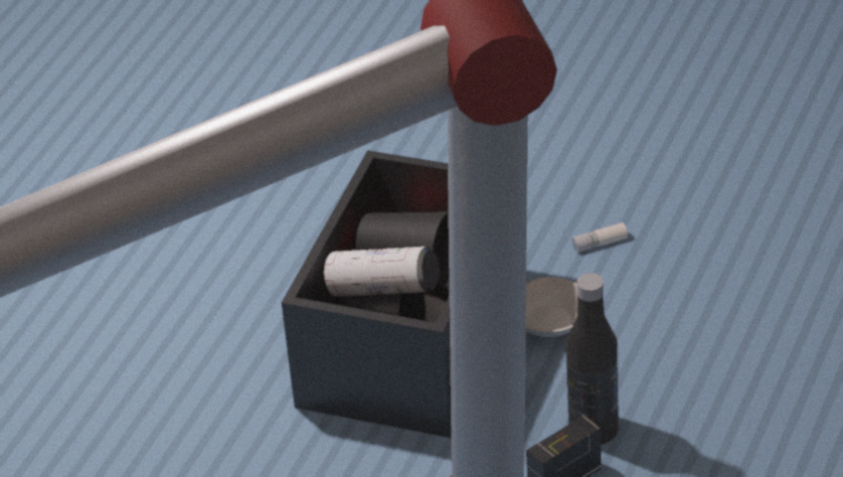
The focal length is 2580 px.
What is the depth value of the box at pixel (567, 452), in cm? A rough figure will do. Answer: 296
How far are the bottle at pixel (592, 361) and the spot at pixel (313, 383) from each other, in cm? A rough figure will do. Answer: 35
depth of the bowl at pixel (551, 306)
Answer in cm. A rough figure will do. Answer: 324
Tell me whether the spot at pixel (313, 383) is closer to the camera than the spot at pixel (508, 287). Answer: no
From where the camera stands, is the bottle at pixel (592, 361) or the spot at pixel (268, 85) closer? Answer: bottle at pixel (592, 361)
